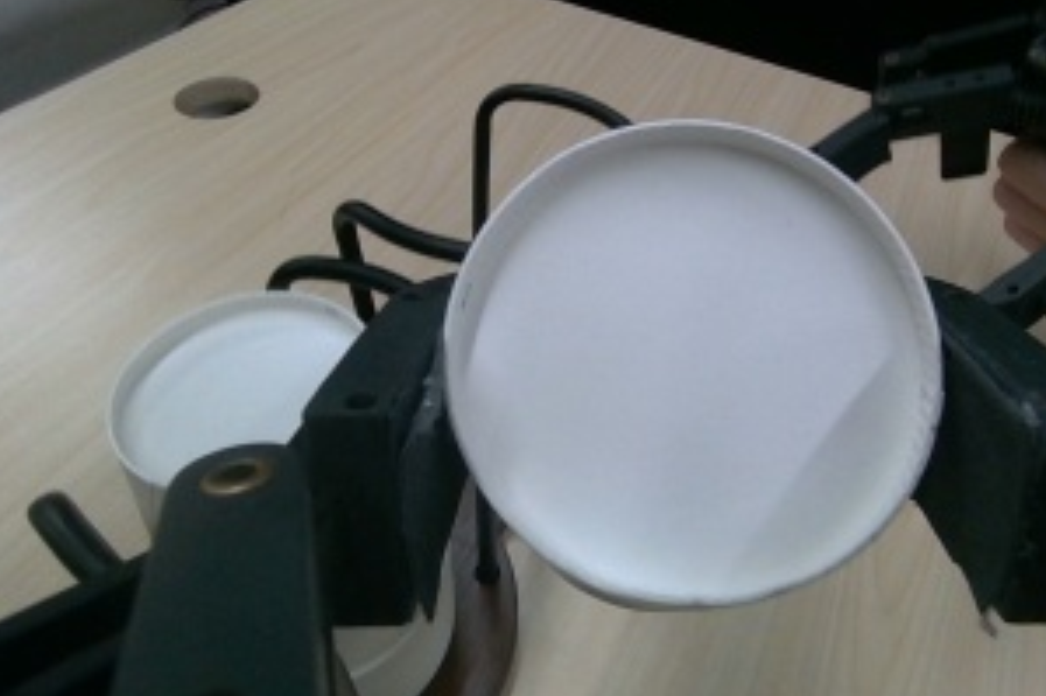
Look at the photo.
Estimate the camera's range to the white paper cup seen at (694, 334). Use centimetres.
8.4 centimetres
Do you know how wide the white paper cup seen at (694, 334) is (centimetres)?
5.2 centimetres
